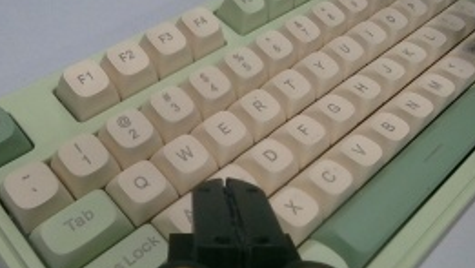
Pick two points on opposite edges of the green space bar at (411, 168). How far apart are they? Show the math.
Actual span ~ 1.7 cm
Endpoints: (399, 156), (434, 190)
Span in pixels = sqrt((434 - 399)**2 + (190 - 156)**2) = 49 px
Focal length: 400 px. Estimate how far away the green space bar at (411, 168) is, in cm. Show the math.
Distance from the camera = focal length * actual span / span in pixels = 400 * 1.7 / 49 = 13.9 cm
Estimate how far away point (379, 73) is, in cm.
16.8
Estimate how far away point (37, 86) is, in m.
0.151
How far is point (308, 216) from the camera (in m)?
0.128
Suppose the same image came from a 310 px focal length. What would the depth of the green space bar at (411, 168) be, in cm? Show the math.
Distance from the camera = focal length * actual span / span in pixels = 310 * 1.7 / 49 = 10.8 cm
